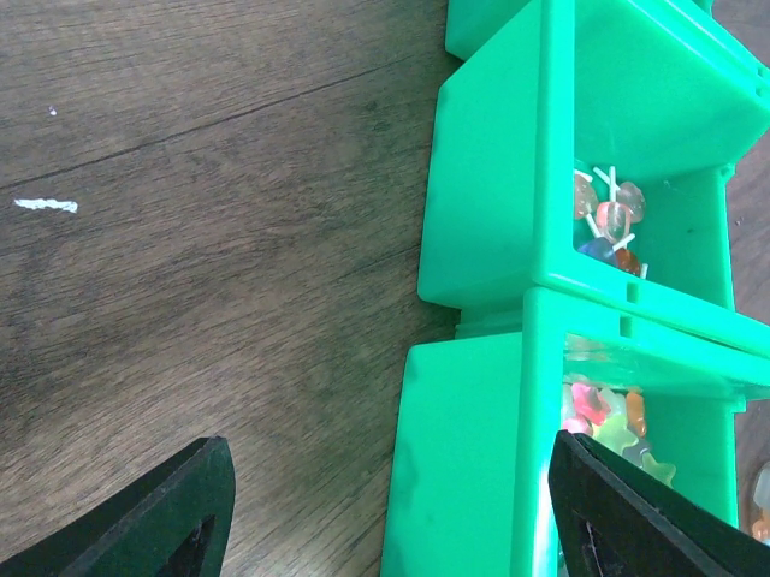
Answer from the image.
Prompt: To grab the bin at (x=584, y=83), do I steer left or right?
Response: Right

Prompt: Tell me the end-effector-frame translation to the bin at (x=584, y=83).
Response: Right by 3.3 inches, up by 2.7 inches, forward by 5.8 inches

